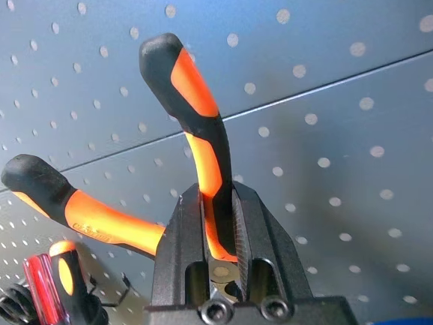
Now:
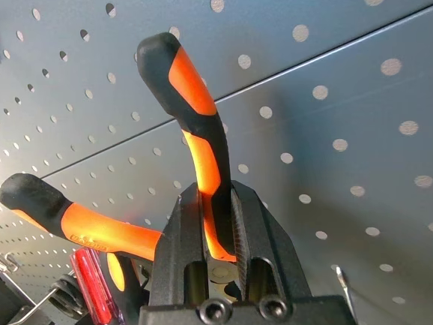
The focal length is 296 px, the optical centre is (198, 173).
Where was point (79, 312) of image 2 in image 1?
[25, 320]
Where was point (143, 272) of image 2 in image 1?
[91, 280]
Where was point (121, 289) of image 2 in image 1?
[70, 293]
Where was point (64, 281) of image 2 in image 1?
[14, 290]
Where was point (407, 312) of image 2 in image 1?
hidden
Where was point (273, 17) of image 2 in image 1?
hidden
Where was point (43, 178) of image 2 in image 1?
hidden
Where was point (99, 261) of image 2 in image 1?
[50, 268]
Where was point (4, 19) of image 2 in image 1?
out of view
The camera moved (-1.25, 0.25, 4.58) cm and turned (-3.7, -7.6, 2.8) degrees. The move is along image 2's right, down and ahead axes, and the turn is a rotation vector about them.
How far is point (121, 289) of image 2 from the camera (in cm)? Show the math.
In image 1: (70, 293)
Lens distortion: small
Corrected for the turn = (70, 293) rotated by (3.7, 7.6, -2.8) degrees = (122, 271)
Shift in y = 271 − 289 = -18 px
Pixels from centre = 271 − 173 = 98 px
Depth = (focal length × move down − pixels from centre × move ahead) / shift = (296 × 0.25 − 98 × 4.58) / (-18) = (74 − 448.84) / (-18) = -374.84 / (-18) = 20.8 cm
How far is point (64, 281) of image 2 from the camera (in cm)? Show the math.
In image 1: (14, 290)
Lens distortion: small
Corrected for the turn = (14, 290) rotated by (3.7, 7.6, -2.8) degrees = (73, 269)
Shift in y = 269 − 281 = -12 px
Pixels from centre = 269 − 173 = 96 px
Depth = (focal length × move down − pixels from centre × move ahead) / shift = (296 × 0.25 − 96 × 4.58) / (-12) = (74 − 439.68) / (-12) = -365.68 / (-12) = 30.5 cm
